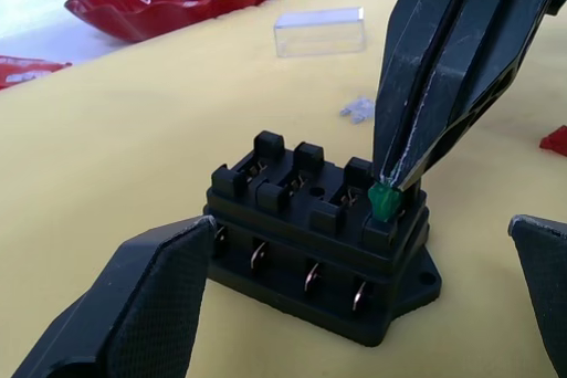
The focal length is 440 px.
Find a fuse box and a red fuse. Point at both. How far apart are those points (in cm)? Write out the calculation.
Fuse box: pixel (318, 245), depth ≈ 12.9 cm
Red fuse: pixel (565, 140), depth ≈ 19.7 cm
Offset across the image ≈ 11.9 cm
Depth offset = 19.7 - 12.9 = 6.8 cm
Total distance = √(offset across the image² + depth offset²) = √(11.9² + 6.8²) = 13.7 cm
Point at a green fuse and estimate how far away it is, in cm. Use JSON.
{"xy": [384, 201], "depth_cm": 11.9}
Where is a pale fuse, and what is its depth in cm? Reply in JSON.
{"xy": [357, 107], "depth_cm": 24.7}
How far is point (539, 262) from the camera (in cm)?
8.9
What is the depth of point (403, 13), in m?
0.11
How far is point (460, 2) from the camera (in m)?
0.11
